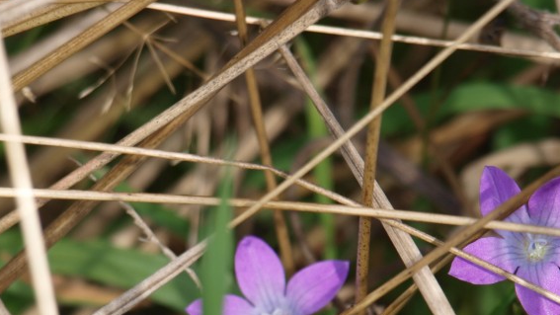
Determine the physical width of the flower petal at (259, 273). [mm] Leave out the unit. 9
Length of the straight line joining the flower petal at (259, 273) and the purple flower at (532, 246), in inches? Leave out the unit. 2.2
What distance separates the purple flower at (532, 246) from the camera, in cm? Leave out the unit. 26.6
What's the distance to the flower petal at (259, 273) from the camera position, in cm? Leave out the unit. 28.6
